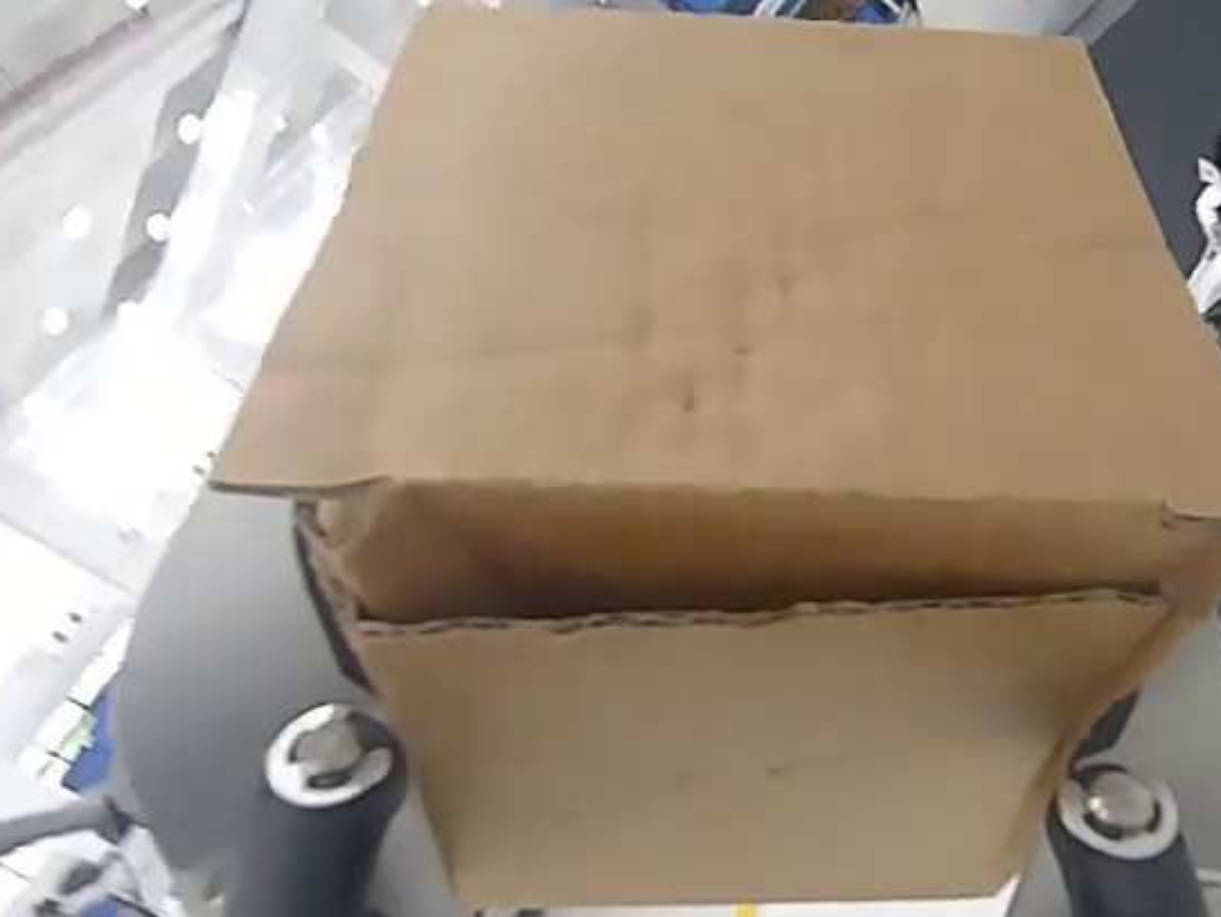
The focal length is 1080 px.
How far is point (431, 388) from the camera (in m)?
0.087
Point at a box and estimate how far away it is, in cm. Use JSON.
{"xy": [751, 426], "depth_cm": 8.7}
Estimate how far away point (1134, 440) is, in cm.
8.7
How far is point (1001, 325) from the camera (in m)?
0.096
